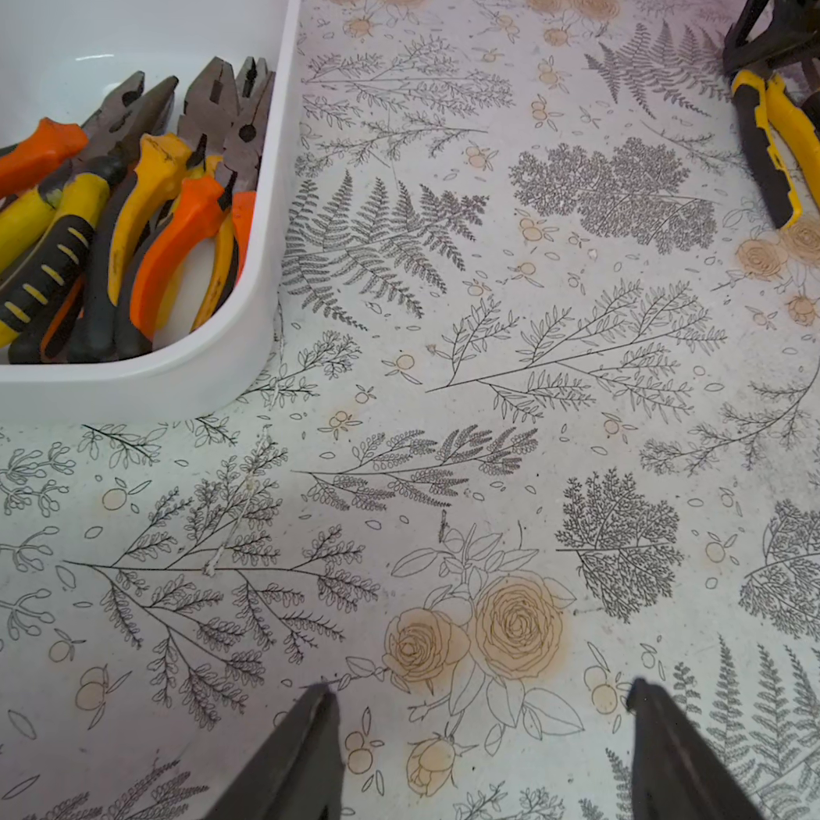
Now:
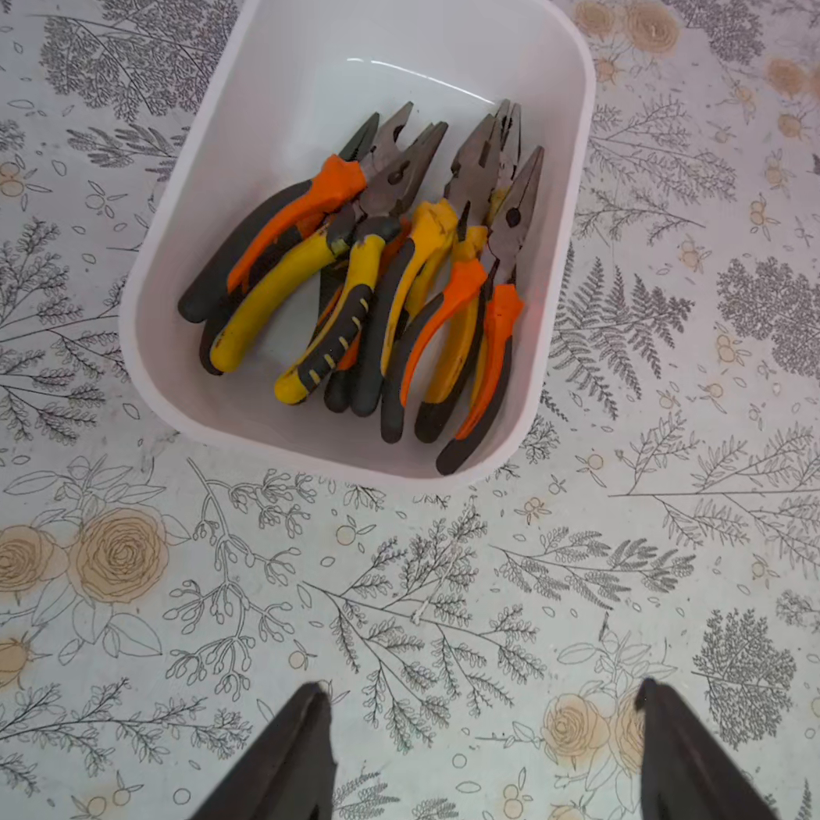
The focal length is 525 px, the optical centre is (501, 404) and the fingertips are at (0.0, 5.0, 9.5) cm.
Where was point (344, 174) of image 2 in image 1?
[58, 134]
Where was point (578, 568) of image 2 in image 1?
[402, 472]
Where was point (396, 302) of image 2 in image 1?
[119, 230]
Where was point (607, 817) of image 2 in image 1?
[483, 740]
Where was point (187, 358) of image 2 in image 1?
out of view
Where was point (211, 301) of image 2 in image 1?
out of view
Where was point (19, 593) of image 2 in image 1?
out of view
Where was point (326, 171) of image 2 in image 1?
[36, 134]
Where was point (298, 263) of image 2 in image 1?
[14, 223]
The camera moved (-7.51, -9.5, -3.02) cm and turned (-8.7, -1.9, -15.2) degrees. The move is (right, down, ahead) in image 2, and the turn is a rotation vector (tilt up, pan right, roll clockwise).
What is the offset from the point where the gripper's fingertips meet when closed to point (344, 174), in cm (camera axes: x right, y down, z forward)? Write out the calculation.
In image 1: (58, 134)
Lens distortion: small
Without the rotation = (58, 134) rotated by (8.7, 1.9, 15.2) degrees = (142, -86)
Parallax in y = -86 − 174 = -260 px
Pixels from centre = -86 − 404 = -490 px
Depth = (focal length × move down − pixels from centre × move ahead) / parallax = (525 × (-9.5) − (-490) × (-3.02)) / (-260) = (-4987.5 − 1479.8) / (-260) = -6467.3 / (-260) = 24.9 cm
Right of the camera ≈ -7.4 cm
Down from the camera ≈ -10.2 cm
From the fingertips = (right, down, depth) − fingertips = (-7.4, -10.2, 24.9) − (0.0, 5.0, 9.5) = (-7.4, -15.2, 15.4) cm
If I closed now, would that point be between the fingertips? no
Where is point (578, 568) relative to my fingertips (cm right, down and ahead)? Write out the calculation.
In image 1: (402, 472)
Lens distortion: small
Without the rotation = (402, 472) rotated by (8.7, 1.9, 15.2) degrees = (416, 367)
Parallax in y = 367 − 568 = -201 px
Pixels from centre = 367 − 404 = -37 px
Depth = (focal length × move down − pixels from centre × move ahead) / parallax = (525 × (-9.5) − (-37) × (-3.02)) / (-201) = (-4987.5 − 111.74) / (-201) = -5099.24 / (-201) = 25.4 cm
Right of the camera ≈ 3.7 cm
Down from the camera ≈ 7.5 cm
From the fingertips = (right, down, depth) − fingertips = (3.7, 7.5, 25.4) − (0.0, 5.0, 9.5) = (3.7, 2.5, 15.9) cm
If I closed now, would that point be between the fingertips? no
